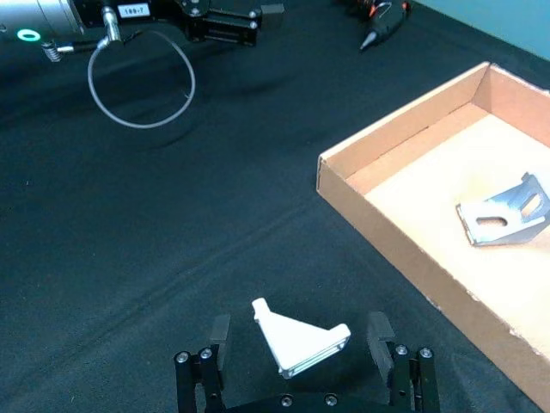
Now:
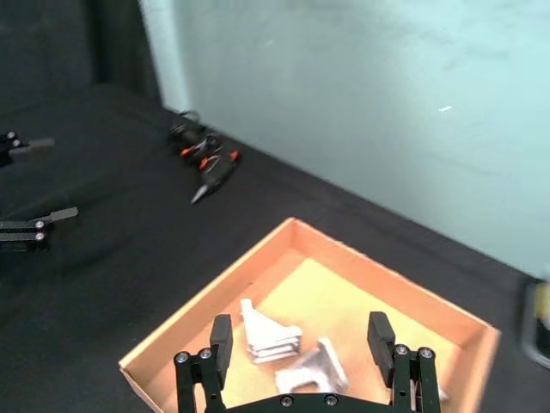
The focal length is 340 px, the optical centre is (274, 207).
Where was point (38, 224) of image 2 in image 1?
[251, 14]
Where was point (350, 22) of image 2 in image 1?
out of view
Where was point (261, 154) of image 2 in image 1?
[432, 11]
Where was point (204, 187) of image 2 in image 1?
[374, 34]
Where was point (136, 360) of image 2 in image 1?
[333, 157]
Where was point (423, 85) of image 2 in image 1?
out of view
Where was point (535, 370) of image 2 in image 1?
out of view
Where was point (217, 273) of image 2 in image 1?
[389, 114]
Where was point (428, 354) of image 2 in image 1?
on the gripper
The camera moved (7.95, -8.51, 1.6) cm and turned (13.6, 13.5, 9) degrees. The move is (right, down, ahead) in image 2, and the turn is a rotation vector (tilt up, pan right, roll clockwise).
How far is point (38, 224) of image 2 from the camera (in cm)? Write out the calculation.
Same point in image 1: (251, 14)
Lens distortion: small
Without the rotation = (251, 14) rotated by (-13.6, -13.5, -9) degrees = (151, 114)
Parallax in x = 151 - 38 = 113 px
Pixels from centre = 151 - 274 = -123 px
Depth = (focal length * move right - pixels from centre * move ahead) / parallax = (340 * 7.95 - (-123) * 1.6) / 113 = (2703 - (-196.8)) / 113 = 2899.8 / 113 = 25.7 cm
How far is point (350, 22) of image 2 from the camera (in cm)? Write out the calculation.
Same point in image 1: out of view, so can't triangulate
Depth by eye: about 61.7 cm
